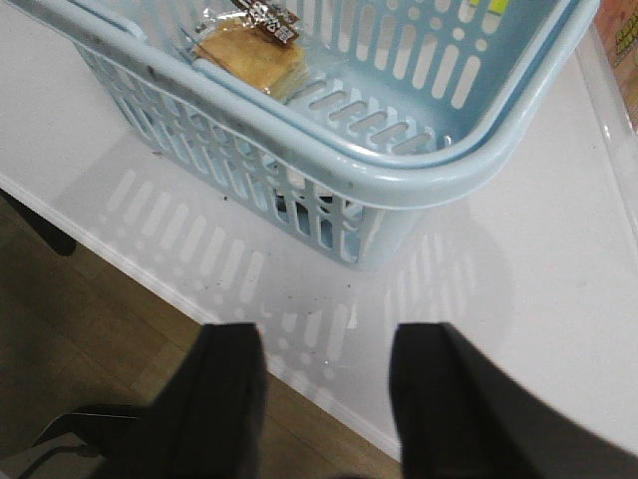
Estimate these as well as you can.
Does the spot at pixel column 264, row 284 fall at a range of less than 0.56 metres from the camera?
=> yes
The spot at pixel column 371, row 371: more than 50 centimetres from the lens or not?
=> no
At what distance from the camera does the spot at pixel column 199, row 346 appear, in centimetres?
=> 10.4 centimetres
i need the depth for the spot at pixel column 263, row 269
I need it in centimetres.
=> 38.1 centimetres
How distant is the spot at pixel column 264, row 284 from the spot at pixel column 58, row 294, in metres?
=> 1.066 metres
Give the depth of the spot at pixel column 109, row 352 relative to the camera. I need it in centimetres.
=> 118.3 centimetres
